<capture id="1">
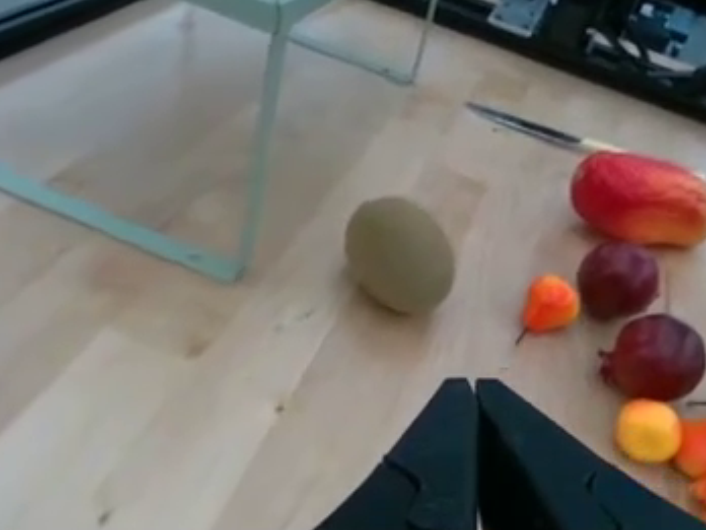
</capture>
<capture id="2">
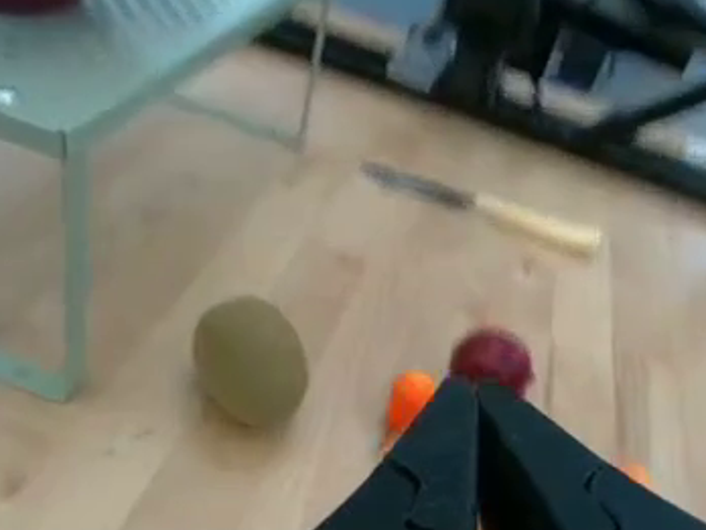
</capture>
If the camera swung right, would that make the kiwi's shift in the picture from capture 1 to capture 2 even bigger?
yes
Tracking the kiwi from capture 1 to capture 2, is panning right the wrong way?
yes
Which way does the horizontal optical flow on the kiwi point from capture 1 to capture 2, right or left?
left
